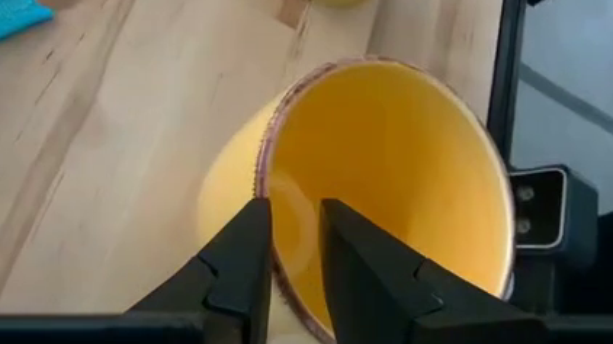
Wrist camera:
**Question:** What's the camera's distance to pixel <359, 343> (m)? Number only.
**Answer:** 0.081

**Question:** Which one's nearer, pixel <477, 83> or pixel <156, 263>?
**Answer:** pixel <156, 263>

**Question:** Okay, how far behind pixel <18, 38> does pixel <580, 163> sit (m)? Number only.
**Answer:** 1.468

**Question:** Please tell me the depth of pixel <362, 67> as seen from the camera. Use m. Number only.
**Answer:** 0.130

**Question:** Please tell me the depth of pixel <64, 102> as seen from the camera. Use m. Number only.
**Answer:** 0.191

**Question:** Q: distance between pixel <580, 163> and pixel <18, 38> (m)? Number only.
**Answer:** 1.792

**Question:** Measure pixel <362, 67> to pixel <64, 102>, straight line. Use m. Number only.
**Answer:** 0.134

